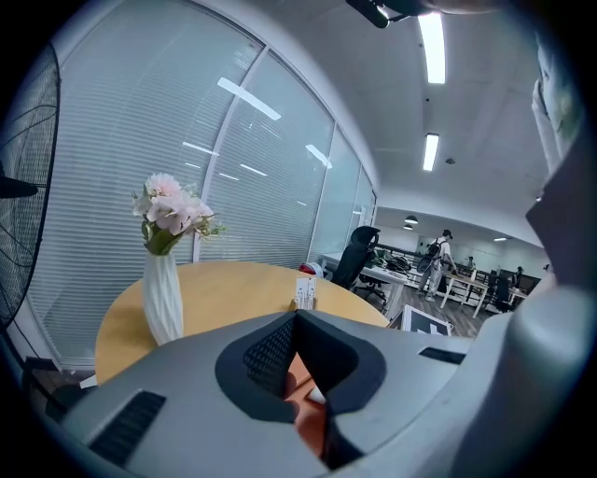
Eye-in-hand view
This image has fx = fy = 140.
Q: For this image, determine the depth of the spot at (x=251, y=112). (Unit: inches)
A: The spot at (x=251, y=112) has a depth from the camera of 27.6 inches.
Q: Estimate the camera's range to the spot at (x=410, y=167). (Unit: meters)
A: The distance between the lens and the spot at (x=410, y=167) is 2.848 meters.
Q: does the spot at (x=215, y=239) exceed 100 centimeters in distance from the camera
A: No
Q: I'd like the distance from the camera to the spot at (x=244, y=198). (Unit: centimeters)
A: The distance between the lens and the spot at (x=244, y=198) is 84.8 centimeters.
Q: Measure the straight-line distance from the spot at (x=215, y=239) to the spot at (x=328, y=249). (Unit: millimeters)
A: The spot at (x=328, y=249) lies at a distance from the spot at (x=215, y=239) of about 1500 millimeters.
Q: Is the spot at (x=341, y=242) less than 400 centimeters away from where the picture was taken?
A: Yes
